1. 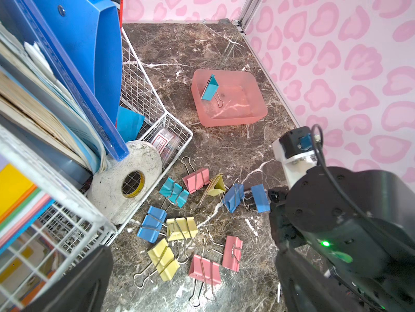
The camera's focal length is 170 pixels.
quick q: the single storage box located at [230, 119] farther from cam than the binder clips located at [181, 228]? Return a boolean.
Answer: True
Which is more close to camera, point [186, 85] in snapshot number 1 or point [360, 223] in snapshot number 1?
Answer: Point [360, 223] in snapshot number 1
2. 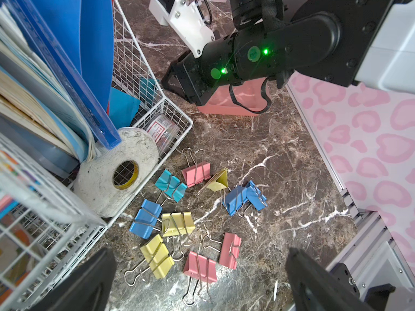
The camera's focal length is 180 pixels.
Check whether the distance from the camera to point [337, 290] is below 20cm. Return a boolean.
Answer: True
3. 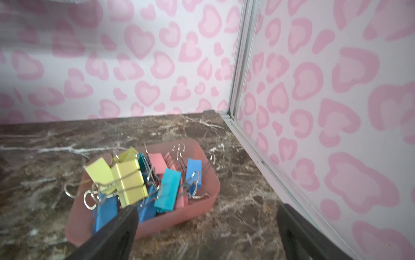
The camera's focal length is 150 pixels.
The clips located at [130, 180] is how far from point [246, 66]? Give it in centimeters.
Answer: Around 44.3cm
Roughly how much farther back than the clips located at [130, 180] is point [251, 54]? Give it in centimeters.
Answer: Around 25.6cm
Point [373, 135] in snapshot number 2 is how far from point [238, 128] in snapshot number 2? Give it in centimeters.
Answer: Around 37.6cm
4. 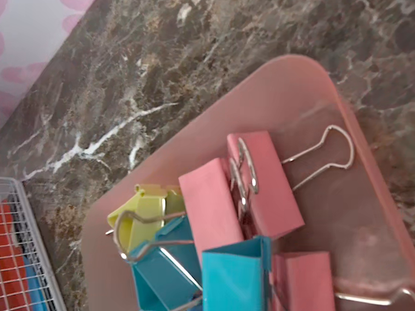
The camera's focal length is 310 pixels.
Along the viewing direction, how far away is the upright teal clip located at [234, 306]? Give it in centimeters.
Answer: Around 10.8cm
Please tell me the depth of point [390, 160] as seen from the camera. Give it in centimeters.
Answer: Around 12.3cm
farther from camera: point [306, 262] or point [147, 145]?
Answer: Point [147, 145]
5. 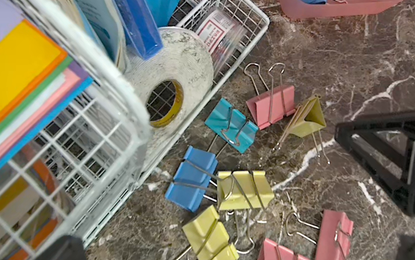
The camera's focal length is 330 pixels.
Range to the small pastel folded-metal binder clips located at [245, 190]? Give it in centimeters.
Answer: Around 33.3cm
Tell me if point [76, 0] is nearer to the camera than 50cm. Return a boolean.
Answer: True
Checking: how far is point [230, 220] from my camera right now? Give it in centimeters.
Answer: Around 34.2cm
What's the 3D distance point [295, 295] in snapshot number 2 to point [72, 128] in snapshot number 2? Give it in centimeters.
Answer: Around 23.9cm
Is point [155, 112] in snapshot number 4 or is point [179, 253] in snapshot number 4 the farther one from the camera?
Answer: Point [155, 112] in snapshot number 4
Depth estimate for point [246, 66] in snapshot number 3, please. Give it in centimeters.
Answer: Around 47.2cm
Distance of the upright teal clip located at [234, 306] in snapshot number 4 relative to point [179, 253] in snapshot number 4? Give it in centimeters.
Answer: Around 5.3cm
